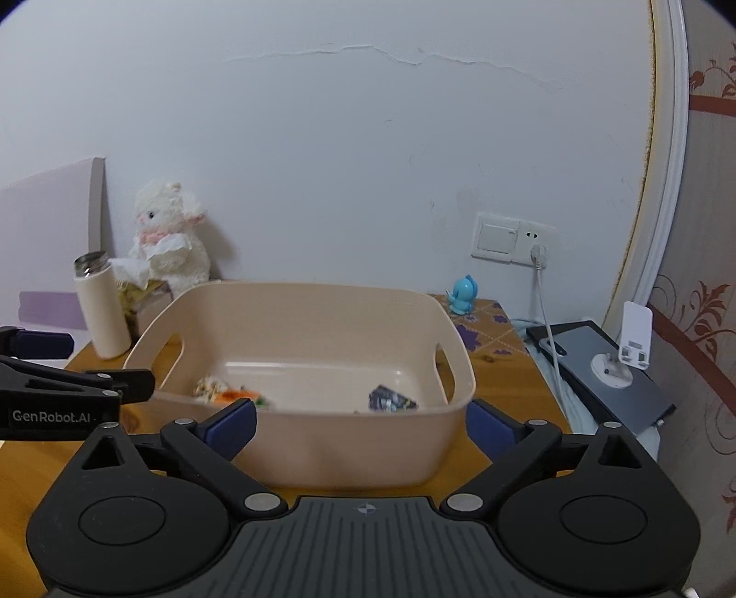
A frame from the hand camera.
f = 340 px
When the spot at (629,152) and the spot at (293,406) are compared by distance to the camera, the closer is the spot at (293,406).
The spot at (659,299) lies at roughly 56.8 centimeters from the camera.
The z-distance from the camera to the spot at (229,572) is 3.8 centimeters.
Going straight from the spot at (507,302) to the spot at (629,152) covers 44.6 centimeters.
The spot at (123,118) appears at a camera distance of 46.6 centimeters.
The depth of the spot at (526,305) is 69.0 centimeters.
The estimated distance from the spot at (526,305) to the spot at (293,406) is 54.7 centimeters.
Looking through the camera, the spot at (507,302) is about 68.7 centimeters away.
